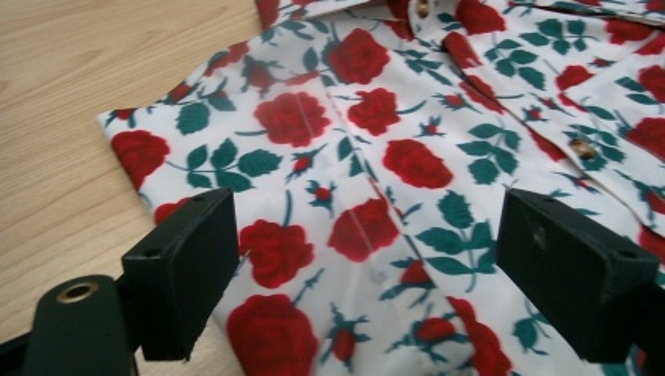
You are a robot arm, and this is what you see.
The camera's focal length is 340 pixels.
Could you check if pixel (11,112) is closer to the camera than 9.9 inches? True or false?
True
How far is pixel (47,133) from me, looking through this camera?
Approximately 6.6 inches
In this picture, how far from the camera is pixel (228,165)?
Approximately 6.1 inches
Give me the depth of pixel (609,300).
Approximately 2.4 inches
Verify: pixel (421,130) has smaller depth from the camera than pixel (566,232). True or false?
False
Please report the distance between the lens and pixel (433,193).
Approximately 6.0 inches
If I drew a straight line from pixel (47,133) to pixel (433,193), how long would it be?
Approximately 7.5 inches
What's the straight distance from pixel (566,232) over to pixel (421,130)?
Approximately 4.3 inches
